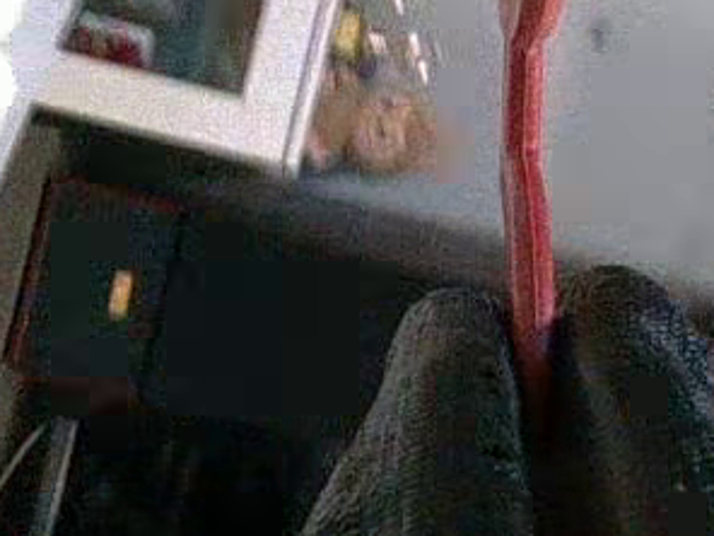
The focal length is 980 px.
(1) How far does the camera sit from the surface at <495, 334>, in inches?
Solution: 3.2 inches or so.
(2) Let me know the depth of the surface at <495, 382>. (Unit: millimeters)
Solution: Somewhere near 75 millimeters.
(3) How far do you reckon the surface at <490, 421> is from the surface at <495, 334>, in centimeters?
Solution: Just about 1.2 centimeters.
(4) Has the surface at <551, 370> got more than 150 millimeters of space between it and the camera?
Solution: No
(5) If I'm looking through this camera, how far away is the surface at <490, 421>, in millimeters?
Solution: The depth is 71 millimeters.
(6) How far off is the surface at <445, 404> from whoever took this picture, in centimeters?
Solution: I'd say 7.2 centimeters.
